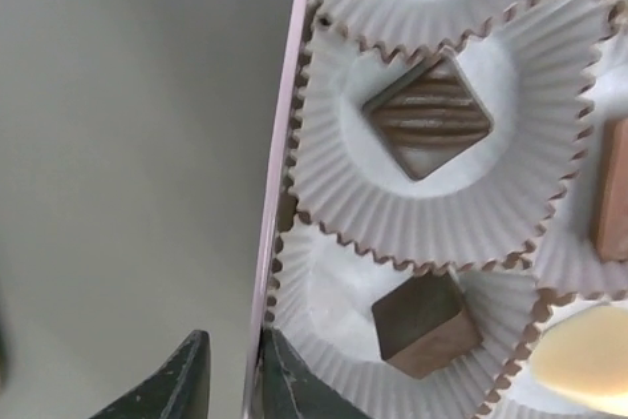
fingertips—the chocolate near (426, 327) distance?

About 57 millimetres

